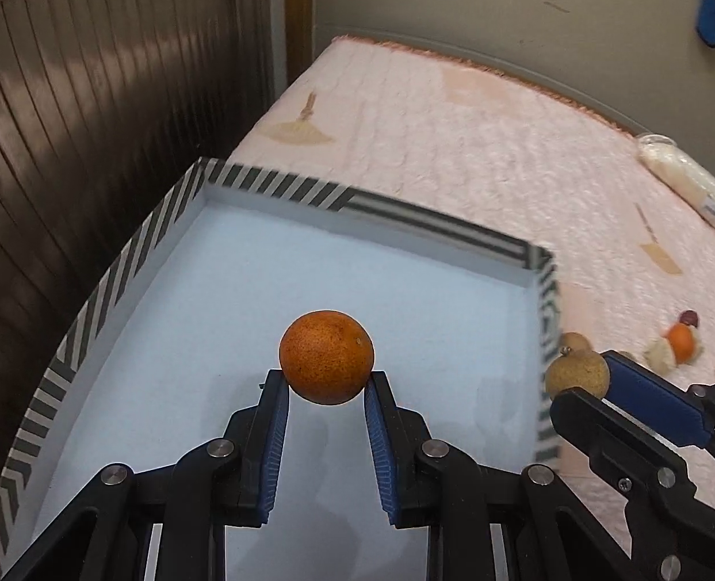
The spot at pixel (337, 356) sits 10.7 cm from the camera.
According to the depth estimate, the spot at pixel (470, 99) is 37.9 cm from the camera.
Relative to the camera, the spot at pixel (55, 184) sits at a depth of 21.1 cm.
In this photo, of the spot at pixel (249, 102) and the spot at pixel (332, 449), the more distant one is the spot at pixel (249, 102).
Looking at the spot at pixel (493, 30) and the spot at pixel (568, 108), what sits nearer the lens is the spot at pixel (568, 108).
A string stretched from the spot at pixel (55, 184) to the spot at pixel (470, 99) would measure 45.6 cm.
